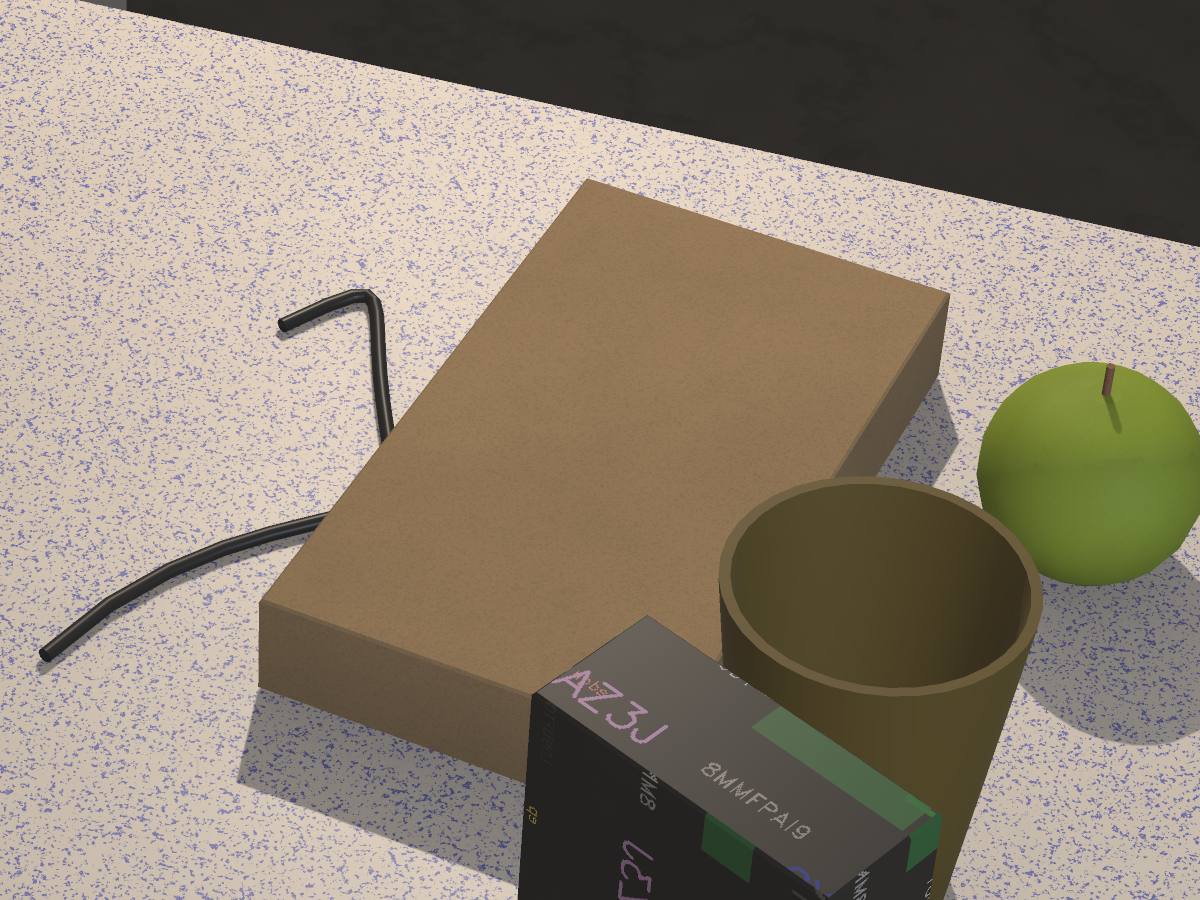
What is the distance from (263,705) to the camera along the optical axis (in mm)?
1144

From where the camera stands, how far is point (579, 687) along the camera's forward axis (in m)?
0.908

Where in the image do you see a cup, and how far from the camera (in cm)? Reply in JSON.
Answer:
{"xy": [886, 624], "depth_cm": 109.3}

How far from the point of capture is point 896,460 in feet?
4.068

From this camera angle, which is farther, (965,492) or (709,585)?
(965,492)

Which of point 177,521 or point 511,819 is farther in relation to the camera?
point 177,521

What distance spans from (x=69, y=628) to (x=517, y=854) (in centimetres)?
14.8

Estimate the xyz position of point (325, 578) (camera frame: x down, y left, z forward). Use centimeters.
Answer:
(3.5, 7.5, 113.5)

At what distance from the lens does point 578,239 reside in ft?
4.126

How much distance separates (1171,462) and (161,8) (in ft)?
4.612

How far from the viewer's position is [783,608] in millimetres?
1082

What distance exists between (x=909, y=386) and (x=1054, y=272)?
101 mm

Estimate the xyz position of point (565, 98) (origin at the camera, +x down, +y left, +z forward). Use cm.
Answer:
(-20.7, 2.0, 243.6)

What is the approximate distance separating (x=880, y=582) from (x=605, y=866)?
19.3 centimetres

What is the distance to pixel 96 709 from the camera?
1.139 metres

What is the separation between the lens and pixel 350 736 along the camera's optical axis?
1137mm

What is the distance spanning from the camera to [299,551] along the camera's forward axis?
114.3cm

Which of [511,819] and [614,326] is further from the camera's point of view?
[614,326]
